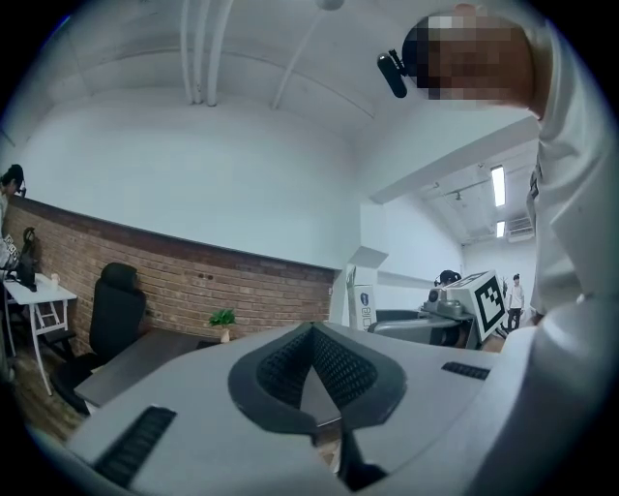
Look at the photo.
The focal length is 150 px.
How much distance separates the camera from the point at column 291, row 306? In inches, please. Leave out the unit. 47.8
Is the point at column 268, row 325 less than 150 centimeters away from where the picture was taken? yes
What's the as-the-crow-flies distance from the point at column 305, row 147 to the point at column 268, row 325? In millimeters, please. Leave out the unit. 1778
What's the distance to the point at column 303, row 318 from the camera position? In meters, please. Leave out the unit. 1.238
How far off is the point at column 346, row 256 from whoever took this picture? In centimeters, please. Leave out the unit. 130.9
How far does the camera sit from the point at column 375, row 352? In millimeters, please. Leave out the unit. 61
